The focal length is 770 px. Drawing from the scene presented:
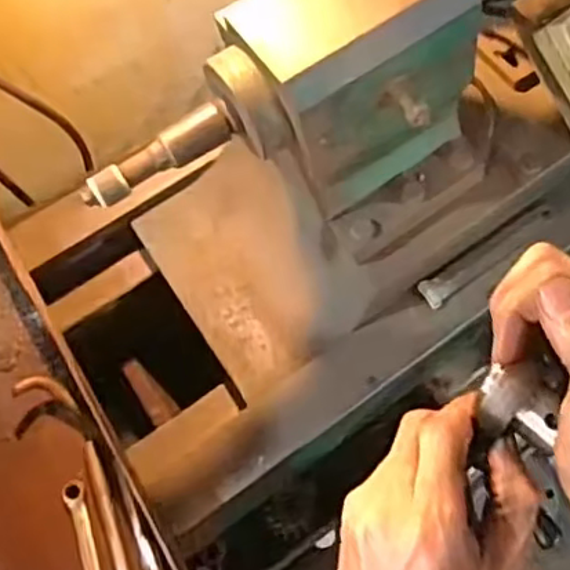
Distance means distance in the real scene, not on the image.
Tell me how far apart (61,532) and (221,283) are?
22.6 centimetres

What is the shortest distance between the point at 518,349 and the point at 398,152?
306 millimetres

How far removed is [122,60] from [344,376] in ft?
2.48

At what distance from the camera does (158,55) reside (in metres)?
1.21

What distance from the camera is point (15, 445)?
2.099 feet

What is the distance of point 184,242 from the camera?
703 mm

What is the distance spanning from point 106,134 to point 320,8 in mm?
847

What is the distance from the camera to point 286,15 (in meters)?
0.47

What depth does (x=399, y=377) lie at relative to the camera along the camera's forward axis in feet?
2.04

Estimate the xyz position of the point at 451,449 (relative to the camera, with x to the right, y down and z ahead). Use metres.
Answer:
(0.068, 0.065, 0.315)

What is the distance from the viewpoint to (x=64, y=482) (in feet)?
2.02

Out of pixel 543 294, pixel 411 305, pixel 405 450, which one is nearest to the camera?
pixel 543 294

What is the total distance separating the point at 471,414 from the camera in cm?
32.9

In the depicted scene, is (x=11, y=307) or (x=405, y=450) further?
(x=11, y=307)

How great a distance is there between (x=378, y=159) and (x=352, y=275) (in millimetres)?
100

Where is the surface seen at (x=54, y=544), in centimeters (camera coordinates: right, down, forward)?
(-16.1, 18.2, 59.9)

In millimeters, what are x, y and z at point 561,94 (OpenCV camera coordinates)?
(228, -157, 604)

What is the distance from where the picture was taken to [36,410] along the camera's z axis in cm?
65.3

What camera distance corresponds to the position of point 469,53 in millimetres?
533

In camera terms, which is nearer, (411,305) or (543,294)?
(543,294)

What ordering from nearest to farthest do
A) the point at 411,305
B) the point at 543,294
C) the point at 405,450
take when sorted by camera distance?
1. the point at 543,294
2. the point at 405,450
3. the point at 411,305
